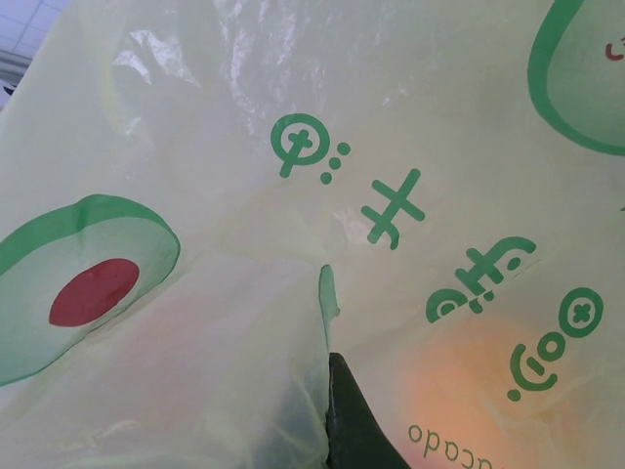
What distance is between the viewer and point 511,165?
0.629 feet

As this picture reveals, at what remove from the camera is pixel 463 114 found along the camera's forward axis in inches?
7.93

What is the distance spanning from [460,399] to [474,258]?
7.2cm

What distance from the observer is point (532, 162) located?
0.619ft

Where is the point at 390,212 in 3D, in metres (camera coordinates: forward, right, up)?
(0.207, 0.040, 0.012)

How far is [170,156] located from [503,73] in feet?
0.64

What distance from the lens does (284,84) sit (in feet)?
0.75

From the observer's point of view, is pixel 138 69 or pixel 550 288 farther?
pixel 138 69

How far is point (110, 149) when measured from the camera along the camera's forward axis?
0.24 metres

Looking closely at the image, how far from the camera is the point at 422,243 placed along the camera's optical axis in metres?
0.20

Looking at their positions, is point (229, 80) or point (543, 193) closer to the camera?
point (543, 193)

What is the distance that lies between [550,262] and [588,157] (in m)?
0.05

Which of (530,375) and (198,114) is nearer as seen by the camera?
(530,375)

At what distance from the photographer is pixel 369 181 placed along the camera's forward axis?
21.1 centimetres

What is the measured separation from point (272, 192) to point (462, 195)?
106mm

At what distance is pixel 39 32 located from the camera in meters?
0.62

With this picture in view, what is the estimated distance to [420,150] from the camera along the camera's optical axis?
0.21 metres

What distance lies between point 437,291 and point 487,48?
0.419ft

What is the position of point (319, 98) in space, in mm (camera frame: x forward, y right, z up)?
(222, 2, 80)

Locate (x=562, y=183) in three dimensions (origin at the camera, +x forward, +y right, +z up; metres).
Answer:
(0.184, 0.120, 0.025)

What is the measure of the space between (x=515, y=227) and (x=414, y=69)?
0.327 ft
